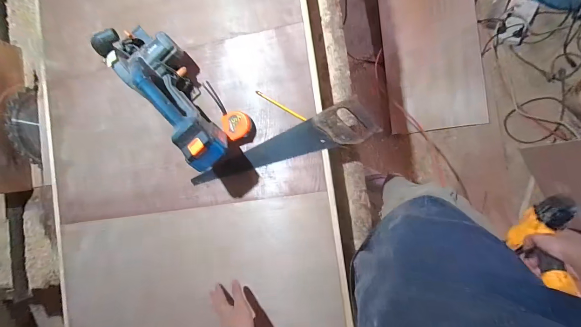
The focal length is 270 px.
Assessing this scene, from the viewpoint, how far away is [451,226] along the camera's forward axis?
415 mm

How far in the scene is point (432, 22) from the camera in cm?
132.1

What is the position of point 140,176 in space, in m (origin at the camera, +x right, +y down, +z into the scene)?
(-0.415, 0.037, 0.757)

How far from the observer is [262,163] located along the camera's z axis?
0.694 meters

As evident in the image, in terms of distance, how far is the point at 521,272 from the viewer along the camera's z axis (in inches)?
11.37

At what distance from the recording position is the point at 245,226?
0.714m

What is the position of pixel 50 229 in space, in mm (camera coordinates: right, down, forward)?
(-739, 203, 843)

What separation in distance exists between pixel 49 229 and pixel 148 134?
18.40 inches

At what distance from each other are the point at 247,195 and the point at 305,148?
0.190 meters

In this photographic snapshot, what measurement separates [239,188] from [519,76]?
4.650ft

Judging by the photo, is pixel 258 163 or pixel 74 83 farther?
pixel 74 83

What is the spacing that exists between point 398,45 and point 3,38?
1.530 m

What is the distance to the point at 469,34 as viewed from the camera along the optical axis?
129.7 centimetres

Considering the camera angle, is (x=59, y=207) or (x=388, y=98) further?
(x=388, y=98)

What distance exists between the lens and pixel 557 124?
1.257 meters

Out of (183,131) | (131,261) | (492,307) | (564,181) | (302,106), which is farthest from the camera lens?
(564,181)

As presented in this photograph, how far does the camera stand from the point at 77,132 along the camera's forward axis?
784 millimetres

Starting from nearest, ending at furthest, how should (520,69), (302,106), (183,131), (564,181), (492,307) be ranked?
(492,307)
(183,131)
(302,106)
(564,181)
(520,69)

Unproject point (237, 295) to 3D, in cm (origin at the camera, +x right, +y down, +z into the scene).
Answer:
(-11.8, 29.1, 60.3)

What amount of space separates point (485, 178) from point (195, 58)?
1.321 metres

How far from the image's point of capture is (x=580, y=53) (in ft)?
4.033

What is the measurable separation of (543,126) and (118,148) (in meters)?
1.693
